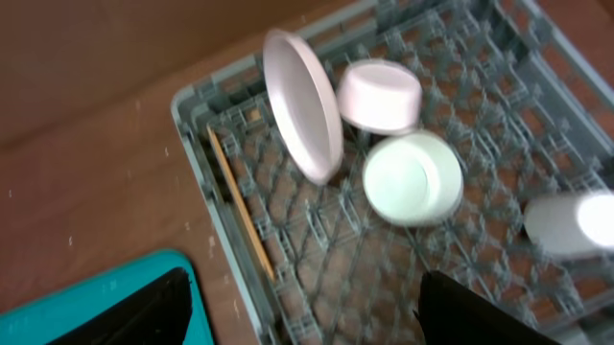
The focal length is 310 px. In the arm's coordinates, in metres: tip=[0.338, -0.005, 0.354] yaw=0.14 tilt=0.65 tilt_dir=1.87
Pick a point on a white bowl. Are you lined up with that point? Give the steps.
White bowl: pixel (380, 90)
Going straight down, the gripper lands at: (334, 247)
Error right in the image ≈ 0.060 m
Error up in the image ≈ 0.187 m
Image right, in the arm's axes = (cos(yaw), sin(yaw)) = (cos(0.14), sin(0.14)) = (0.990, 0.140)
Image up, in the arm's axes = (-sin(yaw), cos(yaw)) = (-0.140, 0.990)
Move = error right × image right + error up × image up = 0.060 × (0.990, 0.140) + 0.187 × (-0.140, 0.990) = (0.033, 0.194) m
New position = tip + move = (0.338, -0.005) + (0.033, 0.194) = (0.371, 0.189) m
Distance to move = √(0.033² + 0.194²) = 0.197 m
Lined up (within 0.02 m)? 0.197 ≥ 0.02, so no
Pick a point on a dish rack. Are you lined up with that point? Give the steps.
Dish rack: pixel (329, 266)
Going straight down, the gripper lands at: (334, 247)
Error right in the image ≈ -0.007 m
Error up in the image ≈ -0.026 m
Image right, in the arm's axes = (cos(yaw), sin(yaw)) = (cos(0.14), sin(0.14)) = (0.990, 0.140)
Image up, in the arm's axes = (-sin(yaw), cos(yaw)) = (-0.140, 0.990)
Move = error right × image right + error up × image up = -0.007 × (0.990, 0.140) + (-0.026) × (-0.140, 0.990) = (-0.003, -0.027) m
New position = tip + move = (0.338, -0.005) + (-0.003, -0.027) = (0.335, -0.032) m
Distance to move = √((-0.003)² + (-0.027)²) = 0.027 m
Lined up (within 0.02 m)? 0.027 ≥ 0.02, so no
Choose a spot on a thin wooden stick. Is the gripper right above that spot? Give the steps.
Thin wooden stick: pixel (231, 180)
Going straight down, the gripper lands at: (334, 247)
Error right in the image ≈ -0.151 m
Error up in the image ≈ 0.096 m
Image right, in the arm's axes = (cos(yaw), sin(yaw)) = (cos(0.14), sin(0.14)) = (0.990, 0.140)
Image up, in the arm's axes = (-sin(yaw), cos(yaw)) = (-0.140, 0.990)
Move = error right × image right + error up × image up = -0.151 × (0.990, 0.140) + 0.096 × (-0.140, 0.990) = (-0.163, 0.074) m
New position = tip + move = (0.338, -0.005) + (-0.163, 0.074) = (0.175, 0.069) m
Distance to move = √((-0.163)² + 0.074²) = 0.179 m
Lined up (within 0.02 m)? 0.179 ≥ 0.02, so no
